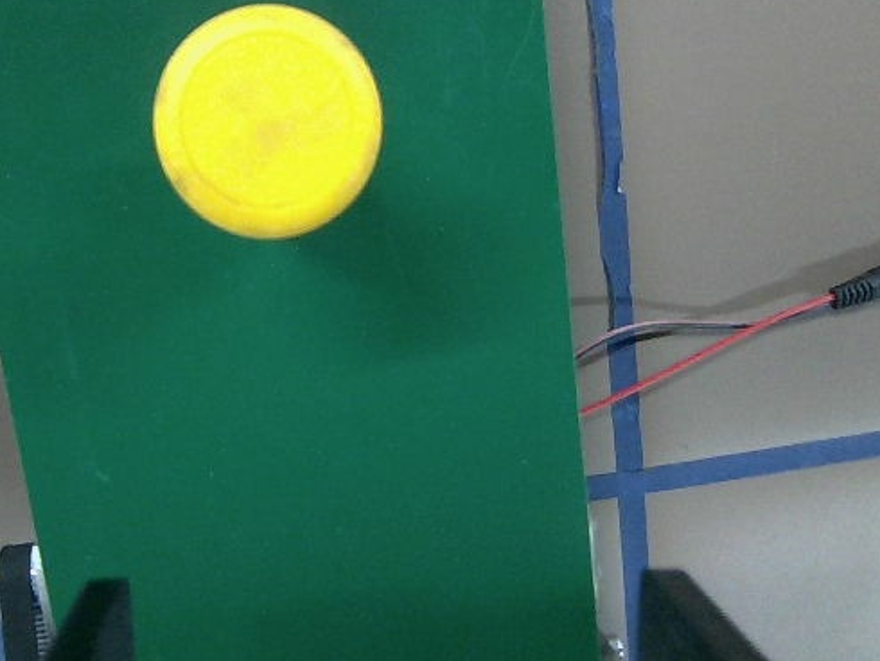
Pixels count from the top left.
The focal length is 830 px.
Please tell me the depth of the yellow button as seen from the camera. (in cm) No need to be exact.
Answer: About 16 cm.
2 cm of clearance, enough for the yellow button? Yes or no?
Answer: no
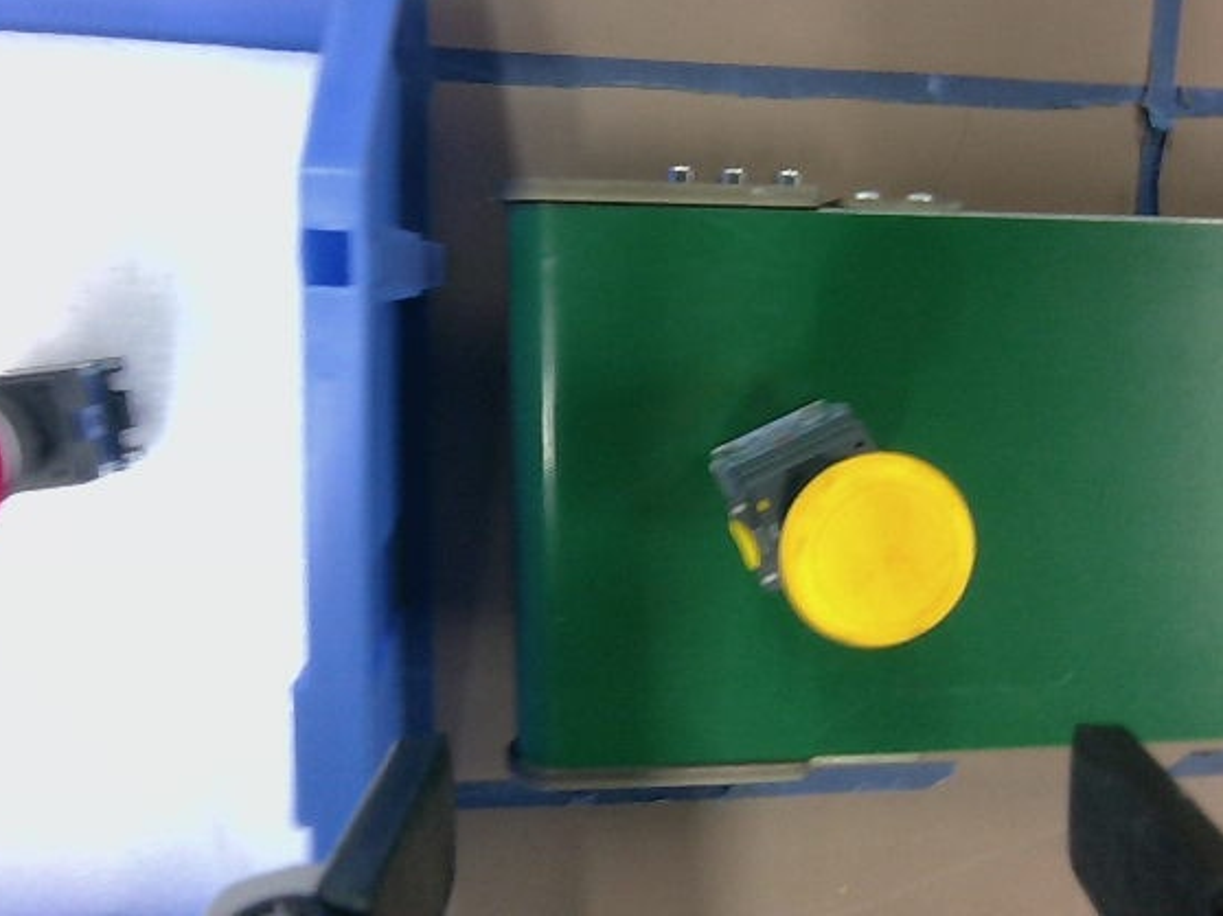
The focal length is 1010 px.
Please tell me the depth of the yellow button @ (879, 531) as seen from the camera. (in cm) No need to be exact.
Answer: About 22 cm.
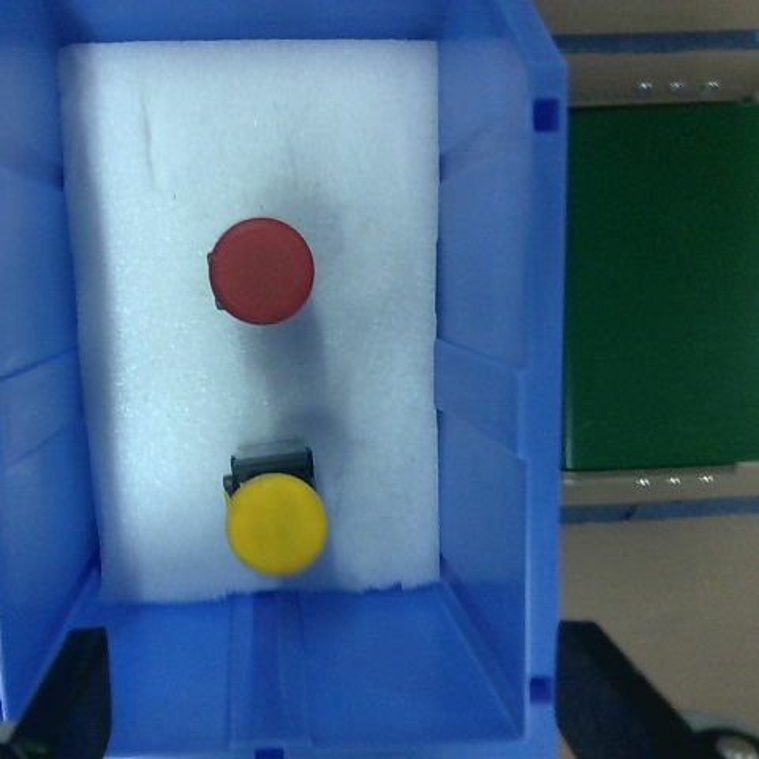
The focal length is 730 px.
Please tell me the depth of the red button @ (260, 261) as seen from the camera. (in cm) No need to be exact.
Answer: About 26 cm.
